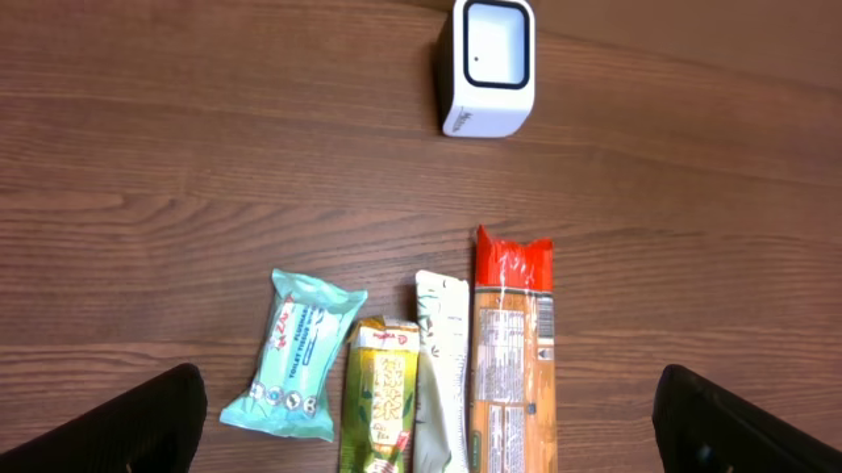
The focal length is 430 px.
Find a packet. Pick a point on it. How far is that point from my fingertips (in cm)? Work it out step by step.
Where the fingertips would meet: at (418, 388), depth ≈ 9.5 cm
Packet: at (282, 407), depth ≈ 33.0 cm
Forward = object depth − fingertip depth = 33.0 − 9.5 = 23.5 cm
Right of the fingertips ≈ -10.8 cm
Down from the fingertips ≈ 9.9 cm
Distance = √(forward² + right² + down²) = √(23.5² + (-10.8)² + 9.9²) = 27.7 cm
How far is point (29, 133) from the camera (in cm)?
35.3
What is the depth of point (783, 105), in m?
0.650
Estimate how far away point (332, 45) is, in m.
0.455
